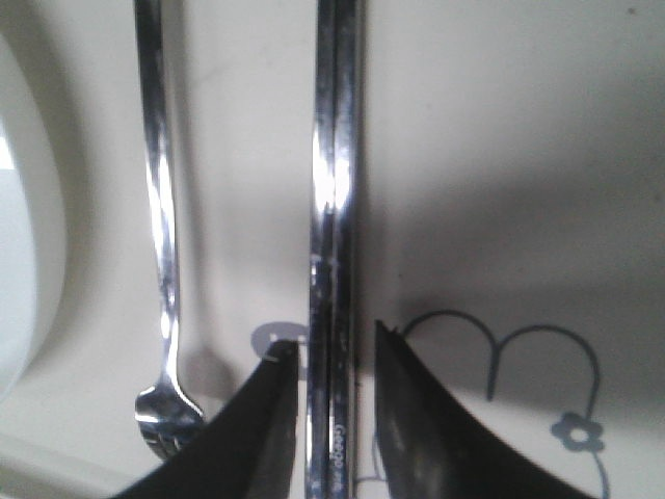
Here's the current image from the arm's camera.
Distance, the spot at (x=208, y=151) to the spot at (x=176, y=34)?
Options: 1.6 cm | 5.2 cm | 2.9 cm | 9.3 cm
2.9 cm

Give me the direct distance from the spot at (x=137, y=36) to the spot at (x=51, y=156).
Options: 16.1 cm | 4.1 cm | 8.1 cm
4.1 cm

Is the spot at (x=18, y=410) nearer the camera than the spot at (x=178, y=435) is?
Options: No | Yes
No

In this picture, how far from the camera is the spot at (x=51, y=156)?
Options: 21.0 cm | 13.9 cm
13.9 cm

